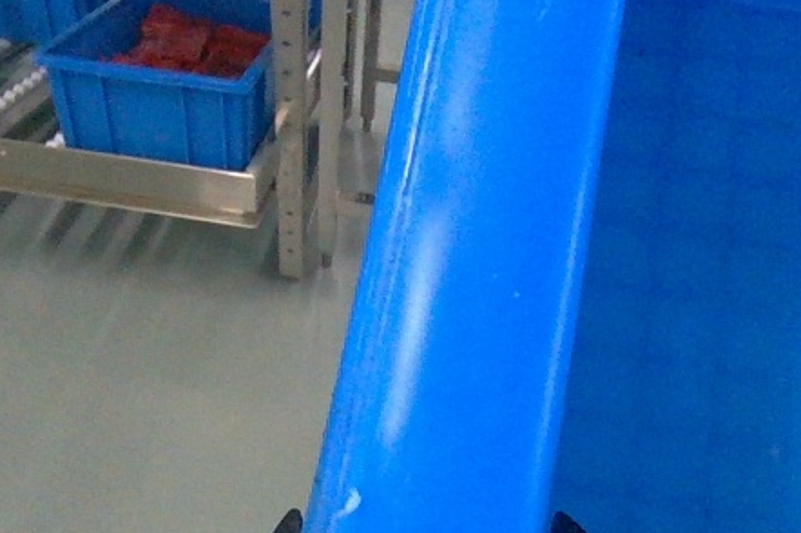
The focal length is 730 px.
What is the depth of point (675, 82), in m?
0.235
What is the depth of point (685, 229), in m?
0.230
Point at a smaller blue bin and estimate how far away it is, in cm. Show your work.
Position in the image: (115, 107)
Endpoints: (38, 55), (272, 88)
Size in the image = sqrt((272 - 38)^2 + (88 - 55)^2) = 236 px
Physical size ≈ 36.7 cm
Depth = focal length * physical size / size in the image = 730 * 36.7 / 236 = 113.5 cm
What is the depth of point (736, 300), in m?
0.224
